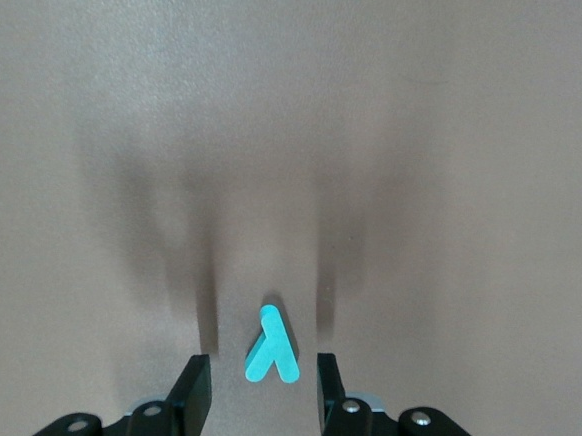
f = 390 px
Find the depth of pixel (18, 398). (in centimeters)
Around 15.8cm.

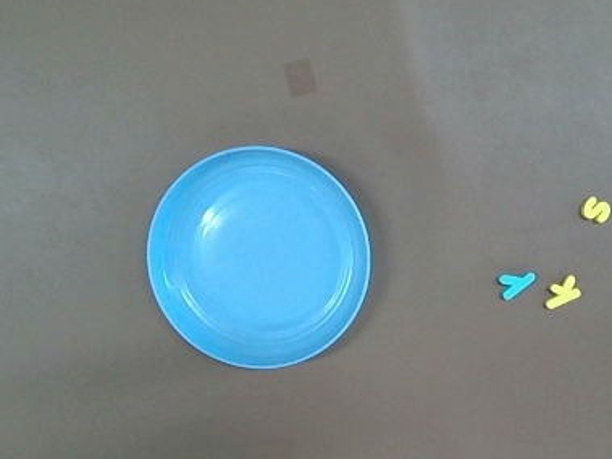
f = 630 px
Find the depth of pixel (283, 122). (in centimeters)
Around 58.0cm.

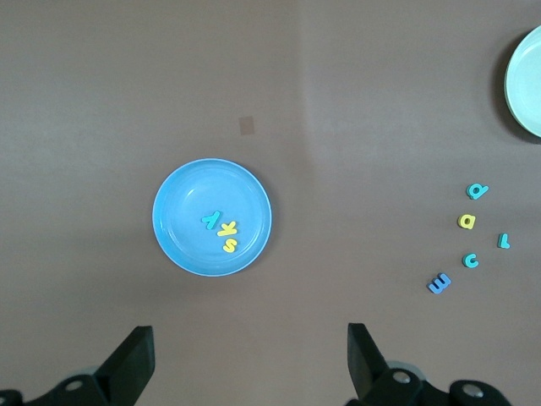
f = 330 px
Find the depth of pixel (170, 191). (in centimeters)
Around 54.5cm.

